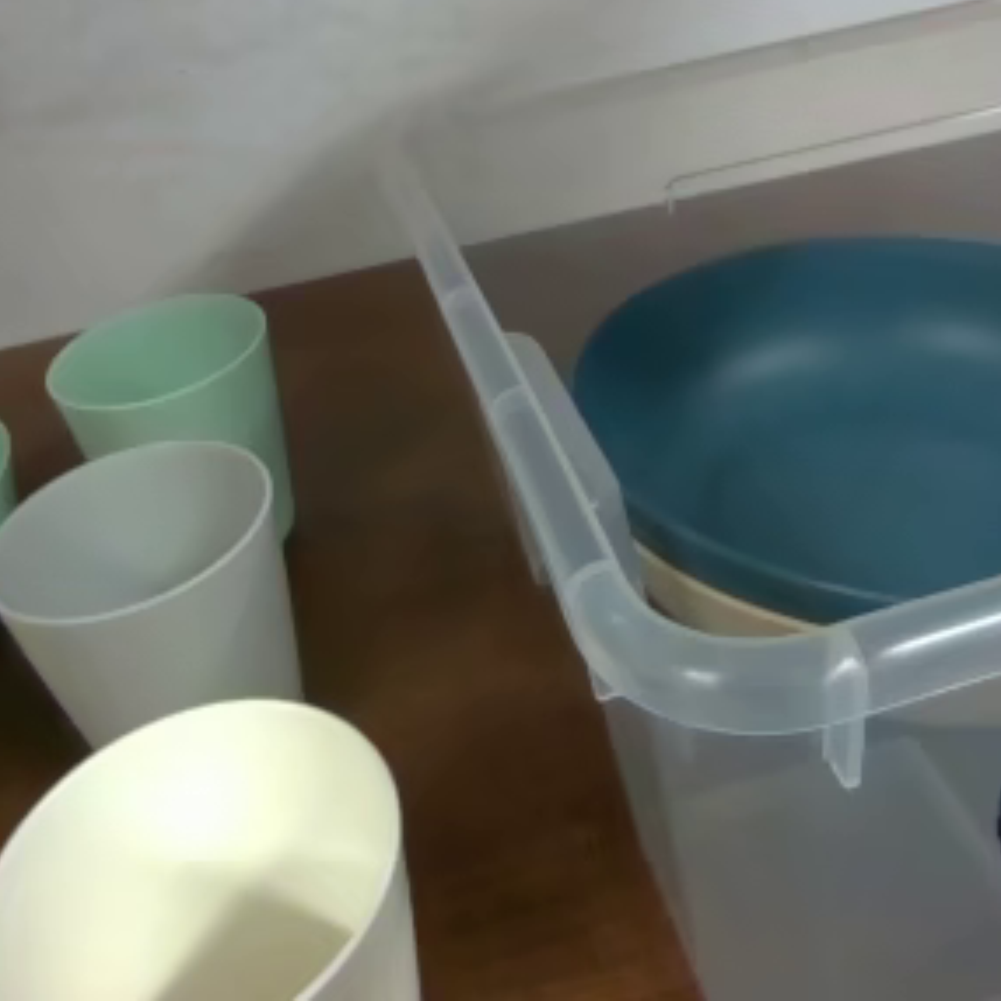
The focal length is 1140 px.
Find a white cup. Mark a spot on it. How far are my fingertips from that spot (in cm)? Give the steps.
Where the fingertips would meet: pixel (466, 776), depth ≈ 9.5 cm
White cup: pixel (134, 565), depth ≈ 33.1 cm
Ahead = object depth − fingertip depth = 33.1 − 9.5 = 23.6 cm
Right of the fingertips ≈ -9.9 cm
Down from the fingertips ≈ 2.2 cm
Total distance = √(ahead² + right² + down²) = √(23.6² + (-9.9)² + 2.2²) = 25.7 cm
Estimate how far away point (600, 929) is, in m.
0.27
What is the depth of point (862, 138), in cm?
40.8
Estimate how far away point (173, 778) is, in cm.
24.2
